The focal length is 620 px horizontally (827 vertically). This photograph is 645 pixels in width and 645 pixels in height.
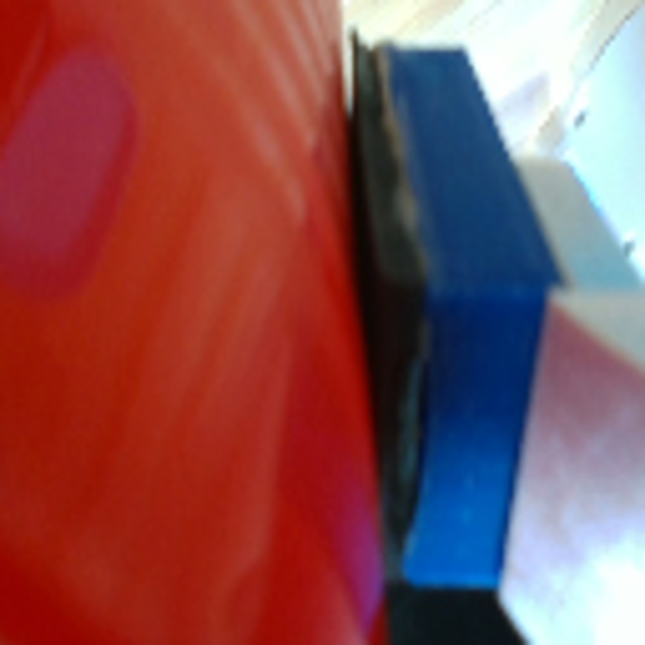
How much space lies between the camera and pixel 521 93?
0.415m

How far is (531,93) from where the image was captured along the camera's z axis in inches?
16.39

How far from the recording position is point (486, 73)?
405 millimetres
